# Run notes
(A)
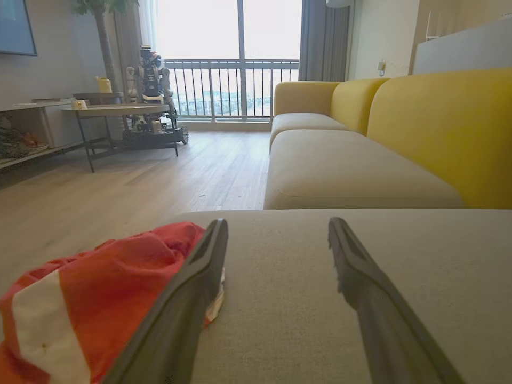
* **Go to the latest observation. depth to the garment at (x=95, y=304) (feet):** 0.7
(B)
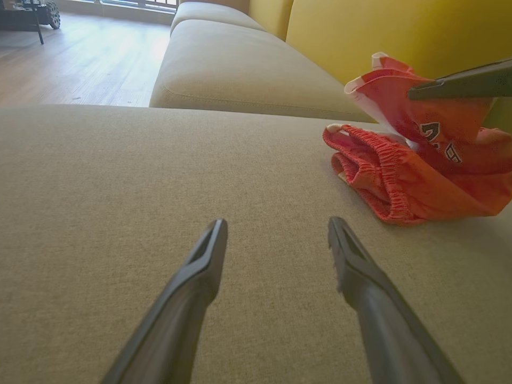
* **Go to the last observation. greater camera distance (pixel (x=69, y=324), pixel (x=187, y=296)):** pixel (x=69, y=324)
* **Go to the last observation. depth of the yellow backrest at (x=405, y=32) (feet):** 2.1
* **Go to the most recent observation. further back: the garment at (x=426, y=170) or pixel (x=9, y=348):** garment at (x=426, y=170)
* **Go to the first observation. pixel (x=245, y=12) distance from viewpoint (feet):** 12.0
